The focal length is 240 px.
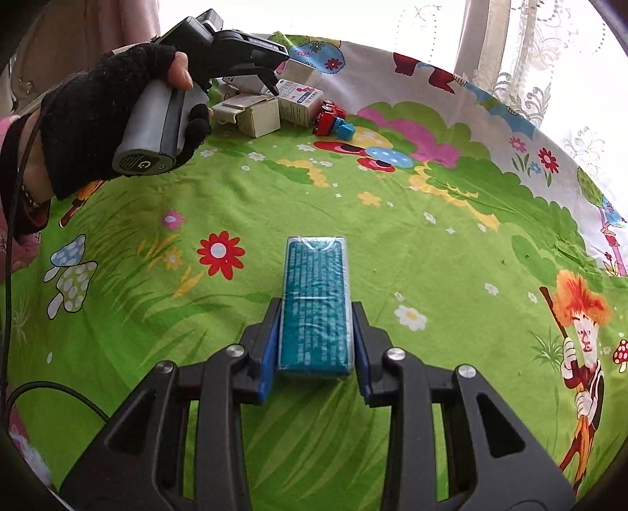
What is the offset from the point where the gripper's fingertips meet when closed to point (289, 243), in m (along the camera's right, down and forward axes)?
(-0.016, -0.037, -0.005)

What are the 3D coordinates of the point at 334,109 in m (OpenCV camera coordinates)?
(0.021, -0.165, 0.263)

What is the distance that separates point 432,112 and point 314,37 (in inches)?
9.59

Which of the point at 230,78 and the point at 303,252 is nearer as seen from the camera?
the point at 303,252

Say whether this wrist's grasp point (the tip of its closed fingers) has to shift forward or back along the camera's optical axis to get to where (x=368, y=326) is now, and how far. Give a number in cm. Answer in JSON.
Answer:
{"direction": "back", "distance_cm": 3.4}

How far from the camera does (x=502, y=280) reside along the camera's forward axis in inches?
5.82

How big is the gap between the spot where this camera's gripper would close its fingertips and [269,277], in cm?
3.7

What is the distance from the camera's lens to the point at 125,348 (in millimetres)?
100

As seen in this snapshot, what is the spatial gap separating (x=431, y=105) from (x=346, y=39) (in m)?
0.201

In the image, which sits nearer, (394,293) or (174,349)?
(174,349)

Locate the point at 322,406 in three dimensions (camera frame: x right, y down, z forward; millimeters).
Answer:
(2, 77, 96)

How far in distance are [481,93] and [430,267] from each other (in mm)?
306

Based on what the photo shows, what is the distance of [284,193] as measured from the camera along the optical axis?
7.72 inches

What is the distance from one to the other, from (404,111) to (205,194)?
0.276m

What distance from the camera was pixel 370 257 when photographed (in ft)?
0.514

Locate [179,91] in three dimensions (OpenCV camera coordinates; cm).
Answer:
(-9.3, -10.3, 11.9)

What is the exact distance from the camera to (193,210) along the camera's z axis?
0.178 meters

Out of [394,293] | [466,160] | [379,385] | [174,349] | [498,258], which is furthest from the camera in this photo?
[466,160]

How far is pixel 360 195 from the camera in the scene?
0.200 meters

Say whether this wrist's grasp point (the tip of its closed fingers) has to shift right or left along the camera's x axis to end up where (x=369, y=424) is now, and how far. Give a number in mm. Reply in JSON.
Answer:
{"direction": "right", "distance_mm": 24}

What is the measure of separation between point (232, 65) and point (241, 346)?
0.210m

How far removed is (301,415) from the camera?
0.303 ft

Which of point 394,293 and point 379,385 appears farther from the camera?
point 394,293

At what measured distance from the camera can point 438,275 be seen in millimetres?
149

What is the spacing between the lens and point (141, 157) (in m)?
0.100

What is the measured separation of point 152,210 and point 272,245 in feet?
0.404

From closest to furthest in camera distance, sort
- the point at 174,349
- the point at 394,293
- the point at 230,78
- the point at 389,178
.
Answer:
the point at 174,349 < the point at 394,293 < the point at 389,178 < the point at 230,78
